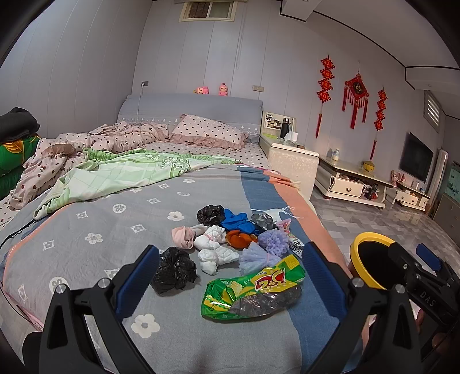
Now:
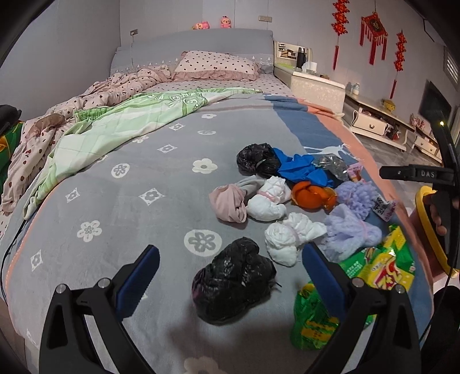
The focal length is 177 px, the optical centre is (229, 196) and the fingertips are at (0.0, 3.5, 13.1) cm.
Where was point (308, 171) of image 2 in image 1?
[240, 223]
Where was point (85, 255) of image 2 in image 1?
[88, 251]
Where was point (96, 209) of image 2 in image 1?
[99, 229]
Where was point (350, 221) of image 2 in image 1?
[256, 252]
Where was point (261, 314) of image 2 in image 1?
[186, 294]
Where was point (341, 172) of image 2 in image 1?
[267, 225]
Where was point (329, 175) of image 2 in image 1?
[257, 226]
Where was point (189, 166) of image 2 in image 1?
[166, 215]
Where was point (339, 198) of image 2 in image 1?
[260, 241]
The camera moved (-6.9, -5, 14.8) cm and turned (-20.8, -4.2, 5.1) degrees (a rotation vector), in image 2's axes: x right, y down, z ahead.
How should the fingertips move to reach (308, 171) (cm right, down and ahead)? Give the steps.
Match in image 1: (240, 223)
Lens distortion: too large to triangulate
Estimated depth ≈ 25.7 cm
Right of the camera ≈ 12.3 cm
Down from the camera ≈ -3.8 cm
From the fingertips = (right, down, depth) − fingertips = (12.3, -3.8, 25.7) − (0.0, 3.5, 13.1) = (12.3, -7.3, 12.6) cm
Between the fingers? no
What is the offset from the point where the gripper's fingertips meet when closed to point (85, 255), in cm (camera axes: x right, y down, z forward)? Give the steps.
Match in image 1: (88, 251)
Lens distortion: too large to triangulate
Estimated depth ≈ 17.5 cm
Right of the camera ≈ -20.2 cm
Down from the camera ≈ 8.3 cm
From the fingertips = (right, down, depth) − fingertips = (-20.2, 8.3, 17.5) − (0.0, 3.5, 13.1) = (-20.2, 4.8, 4.4) cm
Between the fingers? no
